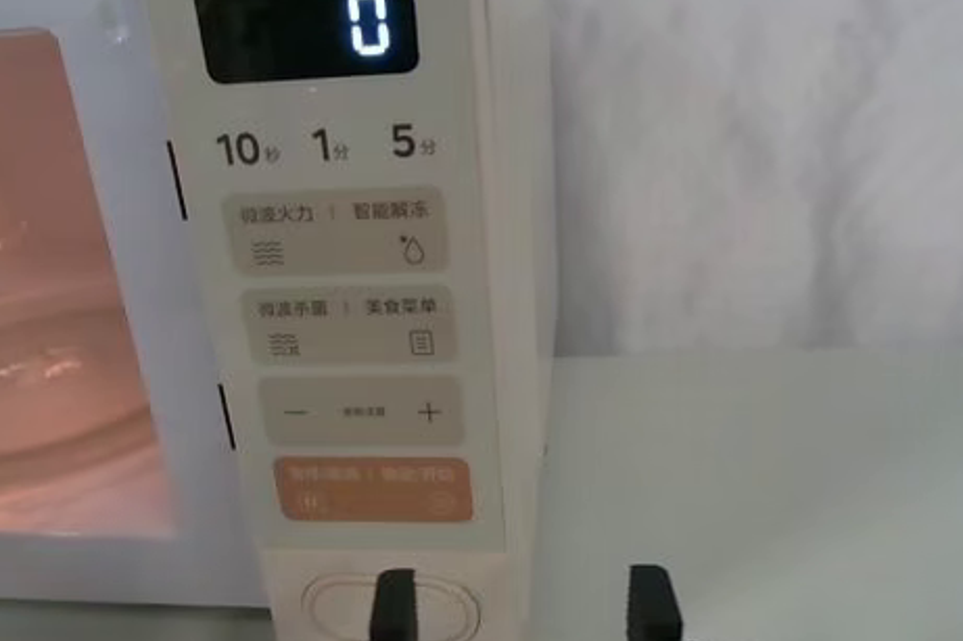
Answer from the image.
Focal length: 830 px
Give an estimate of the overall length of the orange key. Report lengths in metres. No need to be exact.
0.06 m
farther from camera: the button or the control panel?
the button
